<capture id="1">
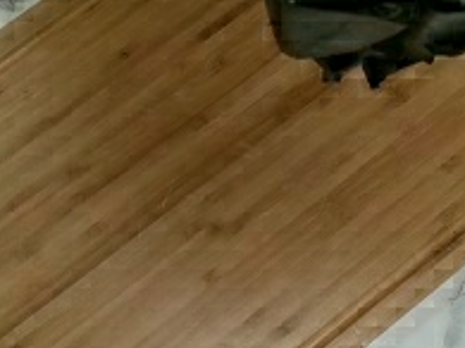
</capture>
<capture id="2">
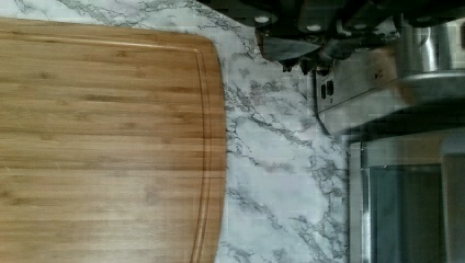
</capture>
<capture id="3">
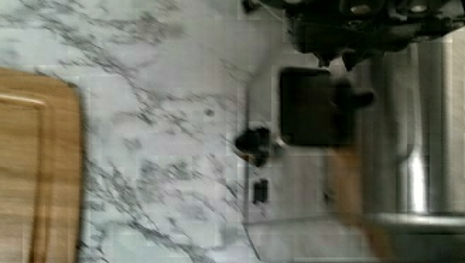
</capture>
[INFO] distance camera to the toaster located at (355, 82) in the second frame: 326 millimeters
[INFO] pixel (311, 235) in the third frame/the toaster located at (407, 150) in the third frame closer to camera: the toaster located at (407, 150) in the third frame
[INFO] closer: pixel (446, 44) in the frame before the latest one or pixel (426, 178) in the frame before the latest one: pixel (446, 44) in the frame before the latest one
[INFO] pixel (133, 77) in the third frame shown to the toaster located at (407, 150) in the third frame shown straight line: 221 millimeters
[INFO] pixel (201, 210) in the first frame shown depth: 444 millimeters
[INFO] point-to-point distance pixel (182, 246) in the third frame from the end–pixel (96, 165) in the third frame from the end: 74 millimeters
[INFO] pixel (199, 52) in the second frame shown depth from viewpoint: 395 millimeters
